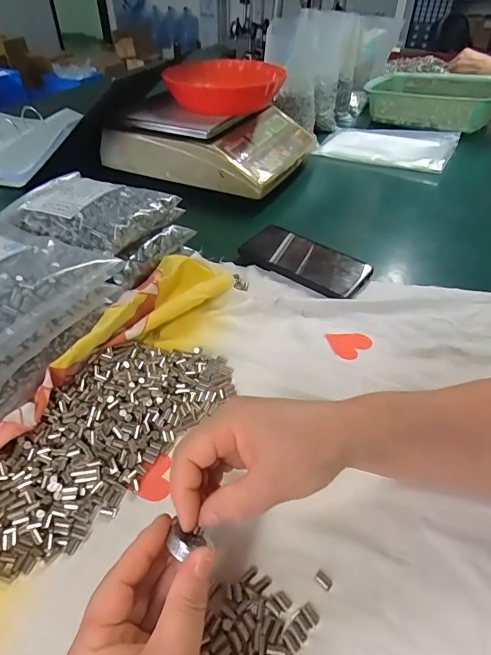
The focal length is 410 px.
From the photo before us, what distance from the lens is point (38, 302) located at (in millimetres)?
336

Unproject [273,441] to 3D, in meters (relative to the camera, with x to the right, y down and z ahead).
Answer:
(0.016, 0.065, 0.237)

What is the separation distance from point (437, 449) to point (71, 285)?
12.26 inches

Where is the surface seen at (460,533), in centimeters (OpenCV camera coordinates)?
(14.8, 14.2, 29.2)

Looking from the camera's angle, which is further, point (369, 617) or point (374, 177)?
point (374, 177)

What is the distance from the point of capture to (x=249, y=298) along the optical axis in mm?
464

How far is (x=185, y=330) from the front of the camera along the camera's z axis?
0.446 m

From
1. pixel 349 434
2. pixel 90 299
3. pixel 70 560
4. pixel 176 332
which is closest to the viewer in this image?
pixel 349 434

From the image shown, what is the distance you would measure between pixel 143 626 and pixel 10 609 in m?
0.100

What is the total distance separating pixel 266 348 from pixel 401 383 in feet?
0.441

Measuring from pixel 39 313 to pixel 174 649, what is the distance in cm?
25.8

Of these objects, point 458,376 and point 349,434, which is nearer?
point 349,434

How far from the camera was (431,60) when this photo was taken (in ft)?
3.972

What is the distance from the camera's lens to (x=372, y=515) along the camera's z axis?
0.303 metres

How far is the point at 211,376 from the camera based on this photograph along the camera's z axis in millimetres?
395

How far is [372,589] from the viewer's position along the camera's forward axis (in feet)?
0.876

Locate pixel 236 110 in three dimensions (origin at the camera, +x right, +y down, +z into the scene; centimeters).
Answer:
(-1.6, -37.4, 70.0)

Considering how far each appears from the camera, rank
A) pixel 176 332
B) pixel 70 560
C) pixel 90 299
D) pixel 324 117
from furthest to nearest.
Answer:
pixel 324 117 → pixel 176 332 → pixel 90 299 → pixel 70 560

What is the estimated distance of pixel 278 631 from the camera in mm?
249

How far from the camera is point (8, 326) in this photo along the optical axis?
1.042ft

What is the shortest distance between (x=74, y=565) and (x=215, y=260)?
14.77 inches

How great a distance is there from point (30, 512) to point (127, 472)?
71 mm

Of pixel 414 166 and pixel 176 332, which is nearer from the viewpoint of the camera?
pixel 176 332
